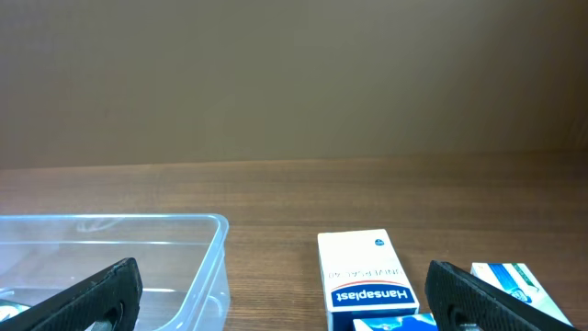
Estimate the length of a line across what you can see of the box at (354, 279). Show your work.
True size: about 8.0 cm
Edge pixels: (322, 283), (404, 273)
Size in the image = sqrt((404 - 322)^2 + (283 - 273)^2) = 83 px
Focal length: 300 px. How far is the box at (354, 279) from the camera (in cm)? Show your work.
Depth = focal length * true size / size in the image = 300 * 8.0 / 83 = 28.9 cm
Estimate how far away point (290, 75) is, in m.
0.563
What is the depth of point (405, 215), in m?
0.435
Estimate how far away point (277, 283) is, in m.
0.336
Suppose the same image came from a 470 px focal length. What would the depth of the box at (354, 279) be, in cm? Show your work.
Depth = focal length * true size / size in the image = 470 * 8.0 / 83 = 45.3 cm
